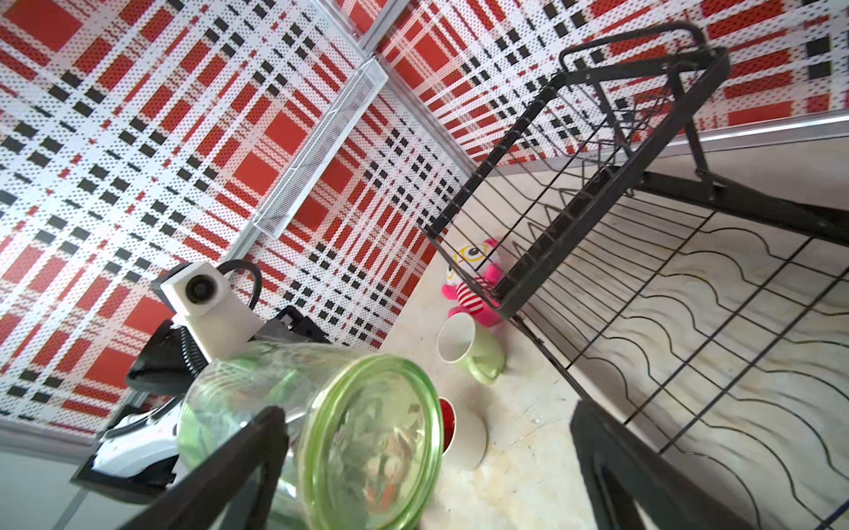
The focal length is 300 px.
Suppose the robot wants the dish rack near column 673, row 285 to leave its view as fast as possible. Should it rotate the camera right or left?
left

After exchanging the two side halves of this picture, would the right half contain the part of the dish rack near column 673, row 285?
no

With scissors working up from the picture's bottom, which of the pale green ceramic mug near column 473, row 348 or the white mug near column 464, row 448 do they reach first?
the white mug

